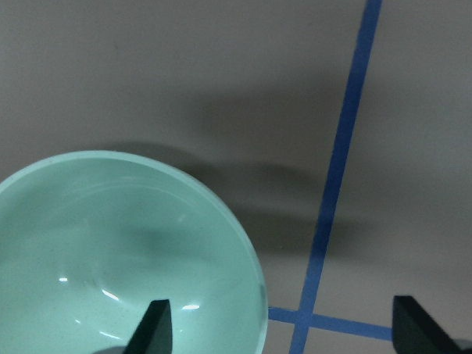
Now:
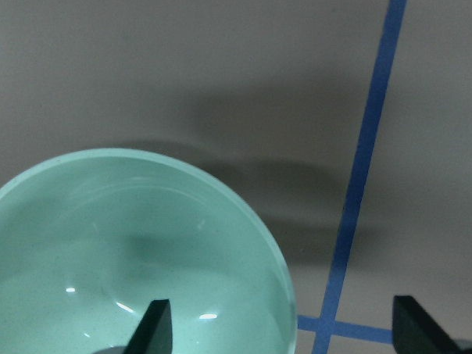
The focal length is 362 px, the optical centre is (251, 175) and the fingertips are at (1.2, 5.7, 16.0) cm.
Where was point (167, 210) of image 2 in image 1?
[154, 207]
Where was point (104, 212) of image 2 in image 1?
[94, 207]
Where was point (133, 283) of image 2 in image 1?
[122, 274]
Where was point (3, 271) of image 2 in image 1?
[0, 260]
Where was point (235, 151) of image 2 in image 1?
[220, 155]
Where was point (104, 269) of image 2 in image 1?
[95, 261]
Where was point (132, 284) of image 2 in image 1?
[121, 275]
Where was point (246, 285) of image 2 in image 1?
[227, 279]
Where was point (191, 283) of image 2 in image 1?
[176, 275]
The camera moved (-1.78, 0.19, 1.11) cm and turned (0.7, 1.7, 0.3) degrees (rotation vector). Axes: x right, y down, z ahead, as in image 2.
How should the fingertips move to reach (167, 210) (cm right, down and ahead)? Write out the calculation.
Same point in image 1: (154, 207)
Lens distortion: small
Without the rotation = (154, 207) rotated by (-0.7, -1.7, -0.3) degrees = (142, 212)
Shift in x = 142 - 167 = -25 px
Pixels from centre = 142 - 251 = -109 px
Depth = (focal length * move right - pixels from centre * move ahead) / shift = (362 * (-1.78) - (-109) * 1.11) / (-25) = (-644.36 - (-120.99)) / (-25) = -523.37 / (-25) = 20.9 cm
Right of the camera = (x - centre x) * depth / focal length = (167 - 251) * 20.9 / 362 = -4.8 cm
Down from the camera = (y - centre y) * depth / focal length = (210 - 175) * 20.9 / 362 = 2.0 cm
From the fingertips = (right, down, depth) - fingertips = (-4.8, 2.0, 20.9) - (1.2, 5.7, 16.0) = (-6.0, -3.7, 4.9) cm
Between the fingers? no
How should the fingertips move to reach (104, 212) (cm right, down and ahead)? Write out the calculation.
Same point in image 1: (94, 207)
Lens distortion: small
Without the rotation = (94, 207) rotated by (-0.7, -1.7, -0.3) degrees = (81, 213)
Shift in x = 81 - 104 = -23 px
Pixels from centre = 81 - 251 = -170 px
Depth = (focal length * move right - pixels from centre * move ahead) / shift = (362 * (-1.78) - (-170) * 1.11) / (-23) = (-644.36 - (-188.7)) / (-23) = -455.66 / (-23) = 19.8 cm
Right of the camera = (x - centre x) * depth / focal length = (104 - 251) * 19.8 / 362 = -8.0 cm
Down from the camera = (y - centre y) * depth / focal length = (212 - 175) * 19.8 / 362 = 2.0 cm
From the fingertips = (right, down, depth) - fingertips = (-8.0, 2.0, 19.8) - (1.2, 5.7, 16.0) = (-9.2, -3.7, 3.8) cm
Between the fingers? no
